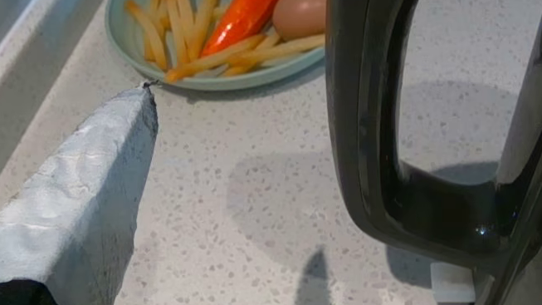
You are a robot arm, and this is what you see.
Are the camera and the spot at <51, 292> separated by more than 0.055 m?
yes
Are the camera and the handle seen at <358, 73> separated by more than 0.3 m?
no
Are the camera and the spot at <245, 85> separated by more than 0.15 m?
yes
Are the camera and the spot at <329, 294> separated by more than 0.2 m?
yes
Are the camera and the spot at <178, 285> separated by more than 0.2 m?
yes
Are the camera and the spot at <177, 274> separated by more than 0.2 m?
yes
